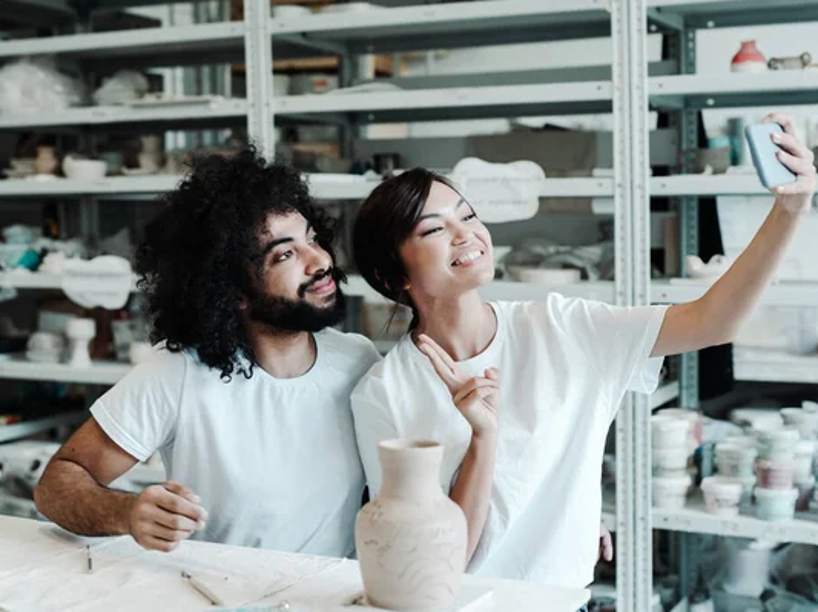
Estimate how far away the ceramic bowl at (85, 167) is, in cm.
357.4
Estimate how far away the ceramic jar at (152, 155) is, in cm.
358.4
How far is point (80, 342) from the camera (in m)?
3.643
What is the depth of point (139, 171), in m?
3.608
